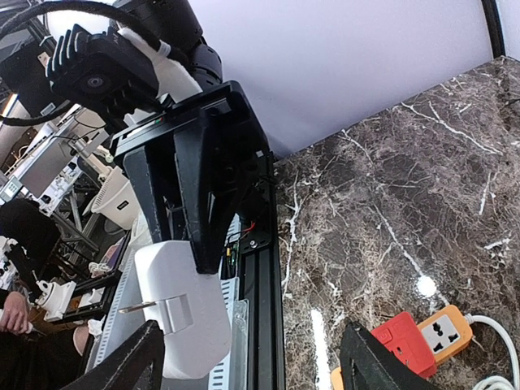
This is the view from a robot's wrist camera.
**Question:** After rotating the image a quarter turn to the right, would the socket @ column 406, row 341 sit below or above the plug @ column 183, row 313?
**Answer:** Below

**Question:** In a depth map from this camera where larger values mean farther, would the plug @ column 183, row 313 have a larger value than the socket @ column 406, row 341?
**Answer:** No

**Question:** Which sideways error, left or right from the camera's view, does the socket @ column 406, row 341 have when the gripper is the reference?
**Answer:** Right

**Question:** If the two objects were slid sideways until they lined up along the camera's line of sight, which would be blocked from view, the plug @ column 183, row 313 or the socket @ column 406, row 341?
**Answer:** The socket

